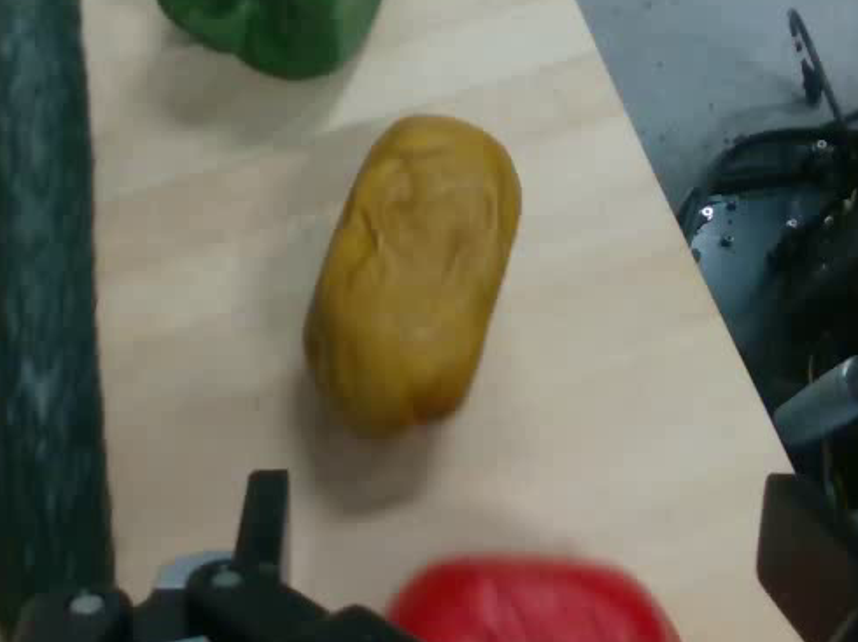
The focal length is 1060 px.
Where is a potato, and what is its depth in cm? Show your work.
Position in the image: (415, 265)
Edges: (365, 435), (456, 119)
Size in the image = √((456 - 365)² + (435 - 119)²) = 329 px
Physical size ≈ 9.0 cm
Distance = focal length × physical size / size in the image = 1060 × 9.0 / 329 = 29.0 cm
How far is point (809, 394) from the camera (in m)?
0.70
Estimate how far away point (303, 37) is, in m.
0.32
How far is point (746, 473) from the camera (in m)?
0.31
